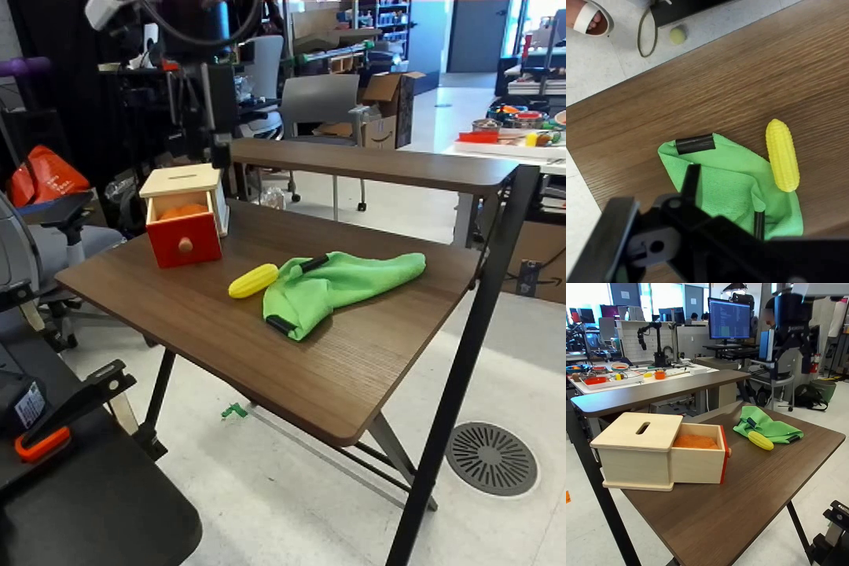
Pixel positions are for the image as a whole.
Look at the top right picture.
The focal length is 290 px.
The distance from the camera to the green cloth at 728,189 is thirty-nine centimetres.
In camera coordinates, the point at 716,32 has a depth of ninety-eight centimetres.
The camera sees the point at 627,191 at a depth of forty-two centimetres.
